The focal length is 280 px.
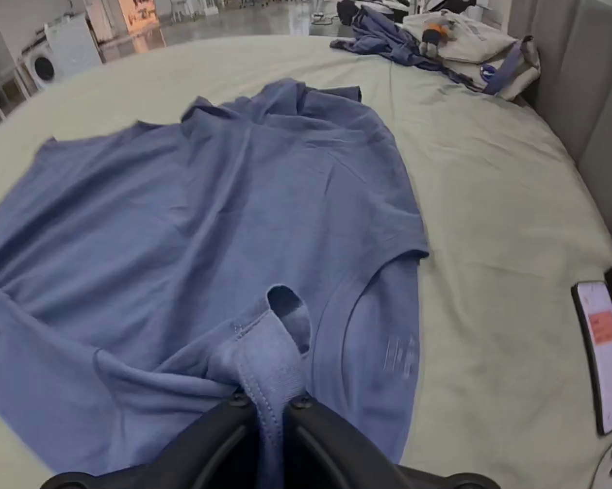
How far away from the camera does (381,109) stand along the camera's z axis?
0.361 metres

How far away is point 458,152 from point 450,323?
9.09 inches

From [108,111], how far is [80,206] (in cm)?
30.1

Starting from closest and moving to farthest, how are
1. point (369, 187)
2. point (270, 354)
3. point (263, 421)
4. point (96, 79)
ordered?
point (263, 421), point (270, 354), point (369, 187), point (96, 79)

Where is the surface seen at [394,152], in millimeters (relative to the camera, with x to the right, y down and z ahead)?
(91, -94, 266)

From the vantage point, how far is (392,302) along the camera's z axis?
0.608ft

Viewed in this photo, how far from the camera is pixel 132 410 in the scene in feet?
0.422

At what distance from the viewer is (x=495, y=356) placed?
165 millimetres

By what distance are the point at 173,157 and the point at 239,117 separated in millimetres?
91

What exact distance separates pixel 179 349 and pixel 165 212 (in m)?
0.134

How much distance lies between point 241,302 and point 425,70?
62.9cm

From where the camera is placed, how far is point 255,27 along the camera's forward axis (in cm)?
303.4

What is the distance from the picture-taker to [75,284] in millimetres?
186

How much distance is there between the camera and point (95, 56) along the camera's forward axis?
197.9 centimetres

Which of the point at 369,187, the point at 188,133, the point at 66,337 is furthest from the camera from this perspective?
the point at 188,133

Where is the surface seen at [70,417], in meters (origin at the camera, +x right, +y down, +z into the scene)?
(-0.164, 0.120, 0.118)

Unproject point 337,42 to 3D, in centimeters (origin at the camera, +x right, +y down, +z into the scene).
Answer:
(9.4, -50.4, 57.8)

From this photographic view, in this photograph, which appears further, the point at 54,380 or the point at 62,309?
the point at 62,309

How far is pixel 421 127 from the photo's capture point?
33.6 centimetres

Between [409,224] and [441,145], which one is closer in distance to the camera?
[409,224]

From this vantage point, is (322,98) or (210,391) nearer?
(210,391)

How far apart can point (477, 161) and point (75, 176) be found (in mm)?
525

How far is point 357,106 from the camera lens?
1.042 feet
